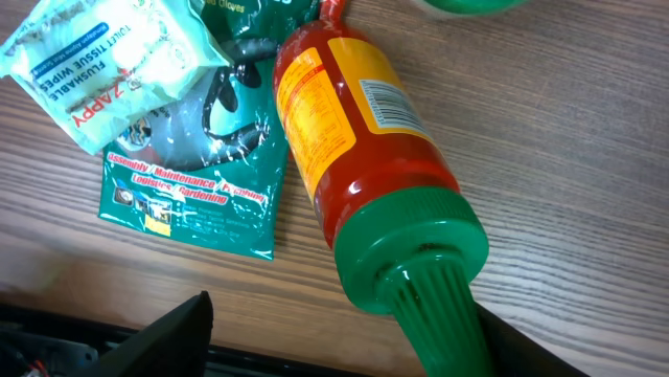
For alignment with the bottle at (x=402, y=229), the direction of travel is right.
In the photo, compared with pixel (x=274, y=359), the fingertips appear higher.
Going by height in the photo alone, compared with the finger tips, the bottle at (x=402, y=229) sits higher.
